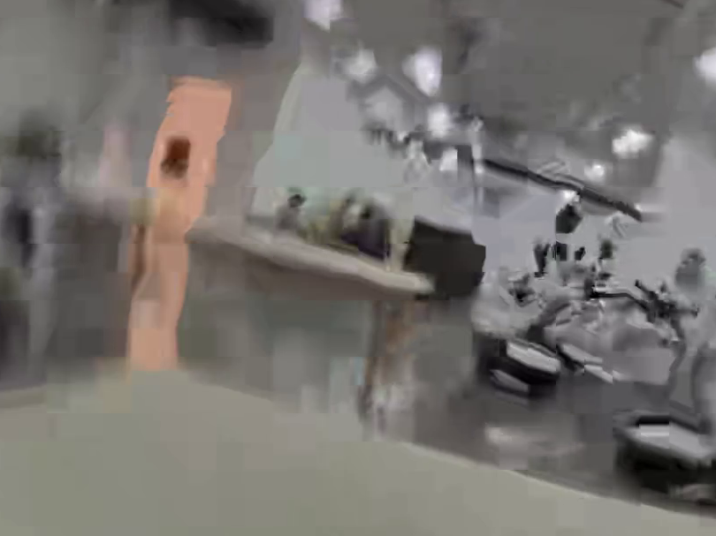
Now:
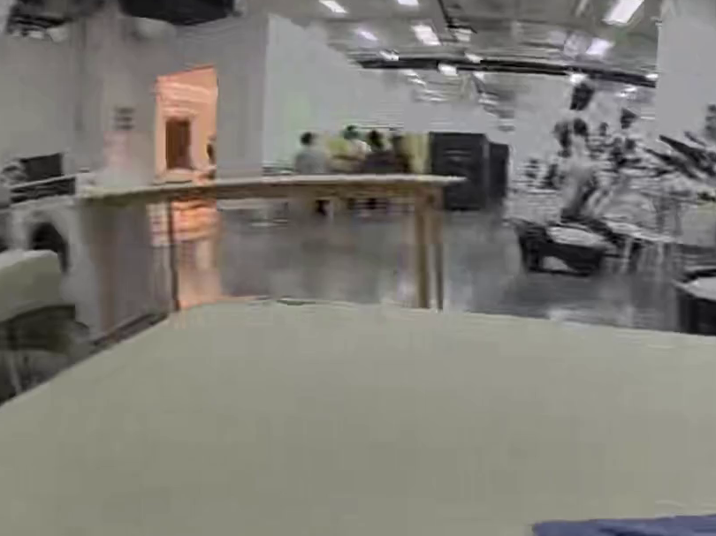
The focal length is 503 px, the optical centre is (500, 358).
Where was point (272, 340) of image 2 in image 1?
[195, 424]
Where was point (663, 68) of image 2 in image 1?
[653, 204]
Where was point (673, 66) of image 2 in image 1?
[662, 206]
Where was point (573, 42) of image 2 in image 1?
[575, 160]
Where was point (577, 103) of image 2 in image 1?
[563, 226]
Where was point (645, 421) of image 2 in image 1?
out of view
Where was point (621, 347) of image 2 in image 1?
[541, 508]
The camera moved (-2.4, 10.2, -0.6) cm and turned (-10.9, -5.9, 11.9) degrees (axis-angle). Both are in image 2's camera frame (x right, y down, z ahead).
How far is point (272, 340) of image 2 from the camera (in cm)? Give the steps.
Match in image 1: (195, 424)
Lens distortion: too large to triangulate
Estimated depth ≈ 92.1 cm
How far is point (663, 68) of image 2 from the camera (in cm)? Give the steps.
Match in image 1: (653, 204)
Lens distortion: too large to triangulate
Estimated depth ≈ 508.6 cm
